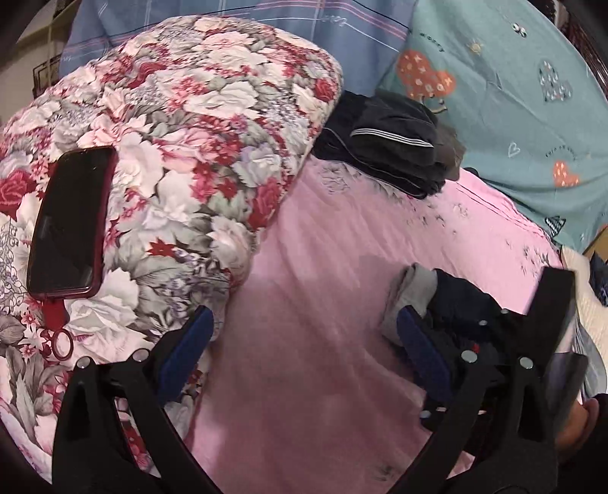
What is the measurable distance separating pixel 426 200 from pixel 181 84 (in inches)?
19.17

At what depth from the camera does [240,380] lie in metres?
0.19

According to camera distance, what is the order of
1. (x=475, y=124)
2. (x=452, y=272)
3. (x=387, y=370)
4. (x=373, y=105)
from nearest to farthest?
(x=387, y=370) → (x=452, y=272) → (x=373, y=105) → (x=475, y=124)

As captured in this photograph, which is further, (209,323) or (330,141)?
(330,141)

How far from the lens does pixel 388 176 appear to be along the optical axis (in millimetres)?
423

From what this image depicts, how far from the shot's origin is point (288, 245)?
0.30 meters

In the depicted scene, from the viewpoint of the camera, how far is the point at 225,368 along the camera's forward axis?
190 mm

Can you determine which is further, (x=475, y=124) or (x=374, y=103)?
(x=475, y=124)

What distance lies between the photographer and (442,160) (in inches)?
12.78

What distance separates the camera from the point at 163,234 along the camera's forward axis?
14.0 centimetres

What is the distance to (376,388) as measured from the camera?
0.657 ft

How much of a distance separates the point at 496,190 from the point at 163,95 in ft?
2.62

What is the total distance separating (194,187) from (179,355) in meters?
0.14

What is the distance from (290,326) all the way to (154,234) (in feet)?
0.53

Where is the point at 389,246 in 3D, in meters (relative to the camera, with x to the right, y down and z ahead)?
(0.127, 0.007, 0.332)

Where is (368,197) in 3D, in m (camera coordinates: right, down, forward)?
(0.111, -0.078, 0.390)

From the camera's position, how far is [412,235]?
35.9 cm

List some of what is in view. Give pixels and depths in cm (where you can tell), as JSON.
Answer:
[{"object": "pink sheet", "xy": [323, 247], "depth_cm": 30.6}, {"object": "dark phone", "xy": [68, 224]}, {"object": "floral quilt", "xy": [171, 133], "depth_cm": 19.1}]
